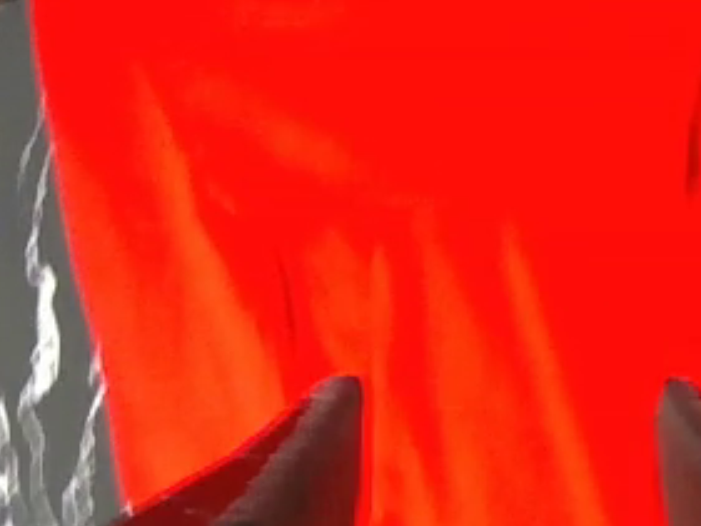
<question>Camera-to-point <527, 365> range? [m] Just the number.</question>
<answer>0.25</answer>
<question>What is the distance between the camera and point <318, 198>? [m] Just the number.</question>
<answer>0.28</answer>
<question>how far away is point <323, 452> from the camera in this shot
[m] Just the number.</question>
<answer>0.12</answer>
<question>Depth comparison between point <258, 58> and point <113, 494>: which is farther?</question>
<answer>point <113, 494></answer>
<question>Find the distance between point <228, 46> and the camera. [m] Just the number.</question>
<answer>0.30</answer>
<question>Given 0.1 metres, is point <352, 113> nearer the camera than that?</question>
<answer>No</answer>
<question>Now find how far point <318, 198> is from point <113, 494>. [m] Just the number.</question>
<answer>0.17</answer>
